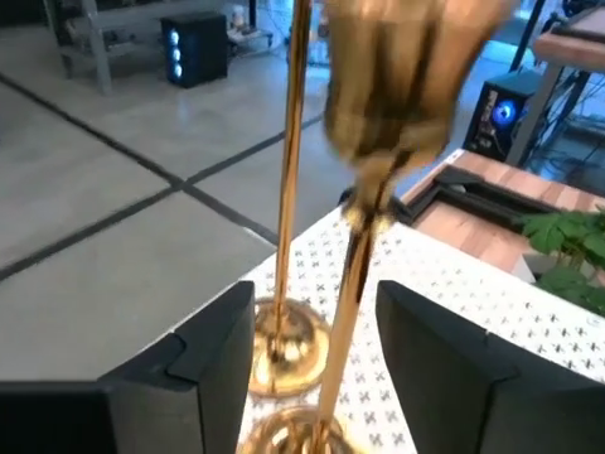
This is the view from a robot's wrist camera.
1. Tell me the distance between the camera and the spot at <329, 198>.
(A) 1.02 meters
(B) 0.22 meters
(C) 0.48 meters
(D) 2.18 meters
D
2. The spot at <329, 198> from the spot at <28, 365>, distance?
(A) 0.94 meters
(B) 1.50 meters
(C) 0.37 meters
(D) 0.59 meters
B
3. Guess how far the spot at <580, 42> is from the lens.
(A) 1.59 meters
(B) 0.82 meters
A
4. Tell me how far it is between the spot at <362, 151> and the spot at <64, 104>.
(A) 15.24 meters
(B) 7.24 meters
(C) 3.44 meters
C
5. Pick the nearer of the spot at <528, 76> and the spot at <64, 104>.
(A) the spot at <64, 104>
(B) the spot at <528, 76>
B
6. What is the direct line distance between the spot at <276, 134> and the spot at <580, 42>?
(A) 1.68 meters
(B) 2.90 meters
A
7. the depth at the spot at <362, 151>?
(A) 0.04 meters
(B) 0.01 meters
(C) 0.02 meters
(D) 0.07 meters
D
